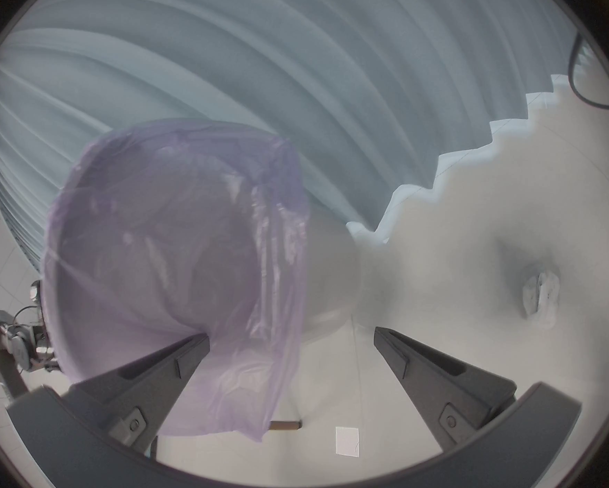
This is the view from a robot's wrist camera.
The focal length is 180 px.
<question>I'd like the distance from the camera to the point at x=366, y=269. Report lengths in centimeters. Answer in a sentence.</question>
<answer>Seen from the camera, the point at x=366, y=269 lies at a depth of 53.4 cm.</answer>
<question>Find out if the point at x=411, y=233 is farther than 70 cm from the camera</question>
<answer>no</answer>
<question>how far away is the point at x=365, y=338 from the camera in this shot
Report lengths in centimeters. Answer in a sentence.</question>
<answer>The distance between the lens and the point at x=365, y=338 is 42.5 cm.</answer>
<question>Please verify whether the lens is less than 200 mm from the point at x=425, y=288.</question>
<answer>no</answer>
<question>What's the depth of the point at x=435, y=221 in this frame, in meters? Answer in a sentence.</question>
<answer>Measured from the camera, the point at x=435, y=221 is 0.412 m away.</answer>
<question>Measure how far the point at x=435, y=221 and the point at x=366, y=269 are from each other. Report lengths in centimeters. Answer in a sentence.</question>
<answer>A straight line from the point at x=435, y=221 to the point at x=366, y=269 would be 23.9 cm long.</answer>
